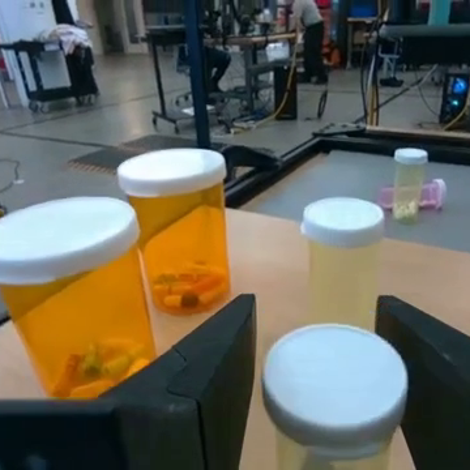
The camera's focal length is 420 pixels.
In the gripper's forward direction, the gap from the tips to the pale yellow bottle at 344,219 measures 1.4 inches.
In the gripper's forward direction, the gap from the tips to the orange medicine bottle at 56,252 measures 0.3 inches.
In the gripper's forward direction, the gap from the tips to the white cap at 169,171 measures 3.1 inches.
Lining up the fingers on the white cap at 169,171 means moving them 2.2 inches to the left and 0.8 inches up.
The lateral shift required before the jaws line up with the pale yellow bottle at 344,219 is 0.4 inches to the right.
Viewed through the wrist-mounted camera, the pale yellow bottle at 344,219 is displaced vertically from the gripper's boresight by 0.6 inches up.
